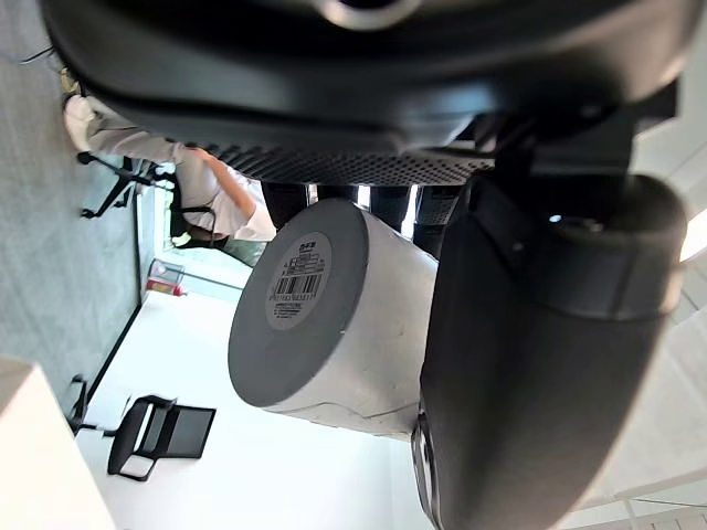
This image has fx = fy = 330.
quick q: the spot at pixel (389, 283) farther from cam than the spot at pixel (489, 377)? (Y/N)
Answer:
Y
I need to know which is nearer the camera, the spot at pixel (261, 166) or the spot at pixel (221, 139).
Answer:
the spot at pixel (221, 139)
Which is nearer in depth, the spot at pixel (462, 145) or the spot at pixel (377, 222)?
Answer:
the spot at pixel (462, 145)
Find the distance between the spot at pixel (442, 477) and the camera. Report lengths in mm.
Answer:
68mm
